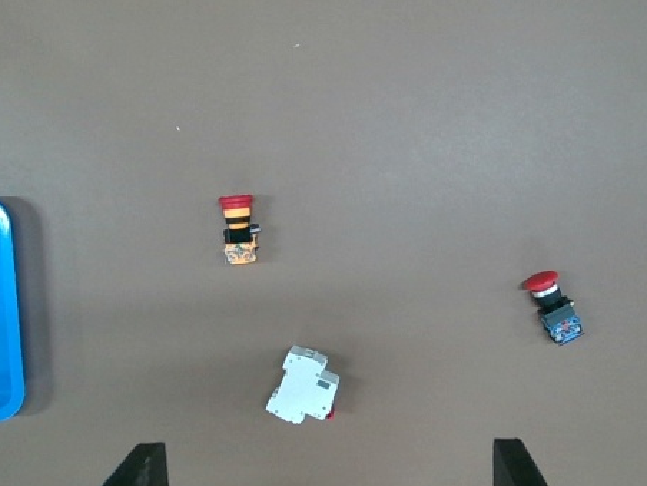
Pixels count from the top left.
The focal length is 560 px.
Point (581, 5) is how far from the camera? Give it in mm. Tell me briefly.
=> Point (581, 5) lies at roughly 596mm from the camera.
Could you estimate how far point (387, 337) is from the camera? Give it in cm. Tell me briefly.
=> The camera sees point (387, 337) at a depth of 64.7cm.
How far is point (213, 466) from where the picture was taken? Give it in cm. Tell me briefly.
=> The depth of point (213, 466) is 68.1cm.
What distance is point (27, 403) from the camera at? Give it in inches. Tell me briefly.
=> Measured from the camera, point (27, 403) is 27.6in away.
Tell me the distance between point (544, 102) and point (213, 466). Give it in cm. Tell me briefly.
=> From point (544, 102) to point (213, 466) it is 58.0cm.
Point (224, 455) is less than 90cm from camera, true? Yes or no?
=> yes
